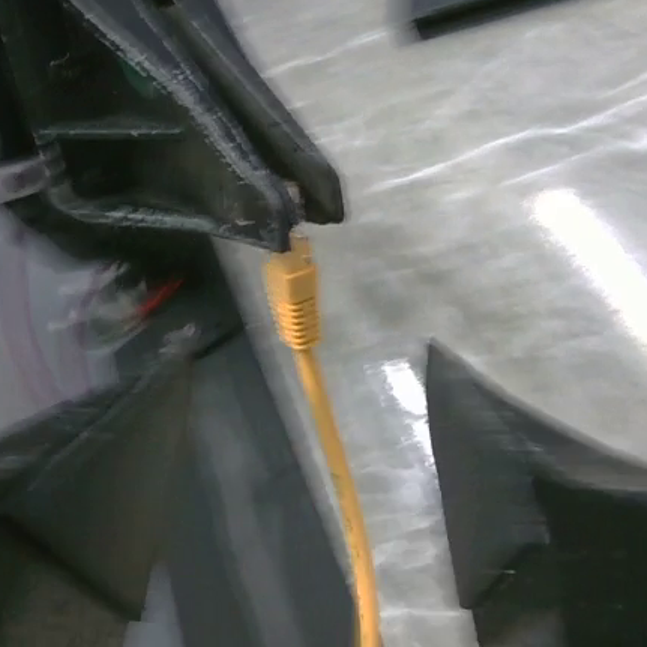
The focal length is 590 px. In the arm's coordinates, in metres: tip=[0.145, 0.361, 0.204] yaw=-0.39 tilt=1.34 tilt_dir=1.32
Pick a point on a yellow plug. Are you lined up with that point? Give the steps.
Yellow plug: pixel (290, 272)
Where the gripper would land, going straight down: (305, 356)
Error right in the picture ≈ 0.005 m (as if seen from straight overhead; perspective puts the point's pixel left of the landing spot)
Error up in the picture ≈ 0.017 m
Picture right, in the arm's axes = (cos(yaw), sin(yaw)) = (cos(-0.39), sin(-0.39)) = (0.925, -0.380)
Picture up, in the arm's axes = (-sin(yaw), cos(yaw)) = (0.380, 0.925)
Move = error right × picture right + error up × picture up = 0.005 × (0.925, -0.380) + 0.017 × (0.380, 0.925) = (0.011, 0.014) m
Goal = tip + move = (0.145, 0.361) + (0.011, 0.014) = (0.156, 0.375) m
Distance to move = √(0.011² + 0.014²) = 0.018 m
Lined up (within 0.02 m)? 0.018 < 0.02, so yes
